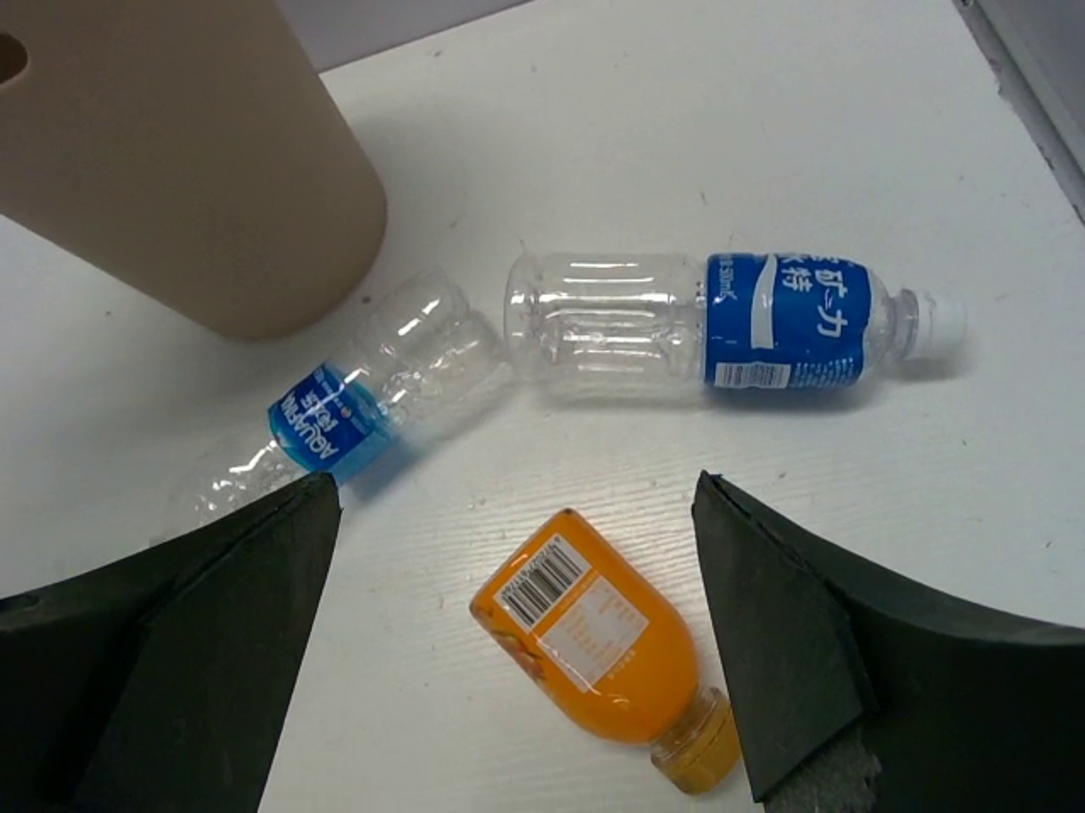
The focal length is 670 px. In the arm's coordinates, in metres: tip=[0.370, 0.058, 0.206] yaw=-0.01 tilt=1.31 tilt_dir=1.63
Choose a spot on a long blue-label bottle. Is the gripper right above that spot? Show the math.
Long blue-label bottle: at (729, 322)
Spot straight below the gripper: (611, 584)
Gap right in the image ≈ 0.056 m
Gap up in the image ≈ 0.111 m
Image right, in the arm's axes = (cos(yaw), sin(yaw)) = (cos(-0.01), sin(-0.01)) = (1.000, -0.010)
Image up, in the arm's axes = (-sin(yaw), cos(yaw)) = (0.010, 1.000)
Move = gap right · image right + gap up · image up = 0.056 · (1.000, -0.010) + 0.111 · (0.010, 1.000) = (0.057, 0.110) m
Goal = tip + move = (0.370, 0.058) + (0.057, 0.110) = (0.427, 0.168) m
Length of the move = √(0.057² + 0.110²) = 0.124 m
Lined up (within 0.02 m)? 0.124 ≥ 0.02, so no
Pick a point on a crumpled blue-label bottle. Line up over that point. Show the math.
Crumpled blue-label bottle: at (348, 415)
Spot straight below the gripper: (611, 584)
Gap right in the image ≈ -0.131 m
Gap up in the image ≈ 0.088 m
Image right, in the arm's axes = (cos(yaw), sin(yaw)) = (cos(-0.01), sin(-0.01)) = (1.000, -0.010)
Image up, in the arm's axes = (-sin(yaw), cos(yaw)) = (0.010, 1.000)
Move = gap right · image right + gap up · image up = -0.131 · (1.000, -0.010) + 0.088 · (0.010, 1.000) = (-0.130, 0.089) m
Goal = tip + move = (0.370, 0.058) + (-0.130, 0.089) = (0.240, 0.147) m
Length of the move = √((-0.130)² + 0.089²) = 0.158 m
Lined up before moving (within 0.02 m)? 0.158 ≥ 0.02, so no
